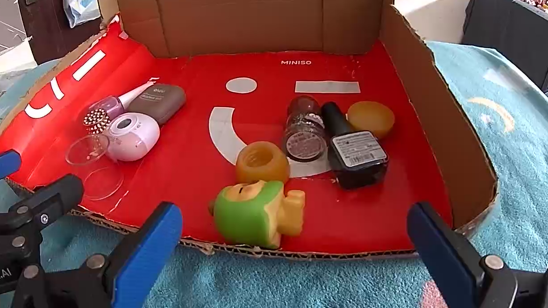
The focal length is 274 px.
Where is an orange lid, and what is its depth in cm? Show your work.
Location: (372, 119)
Edge pixels: (348, 109), (393, 125)
Apparent size = √((393 − 348)² + (125 − 109)²) = 48 px
Real size ≈ 3.8 cm
Distance = focal length × real size / apparent size = 274 × 3.8 / 48 = 21.7 cm
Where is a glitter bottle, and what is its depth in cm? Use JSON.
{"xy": [304, 133], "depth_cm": 18.1}
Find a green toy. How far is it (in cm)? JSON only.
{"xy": [255, 211], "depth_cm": 12.4}
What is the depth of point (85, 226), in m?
0.147
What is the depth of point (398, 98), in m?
0.223
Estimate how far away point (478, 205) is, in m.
0.100
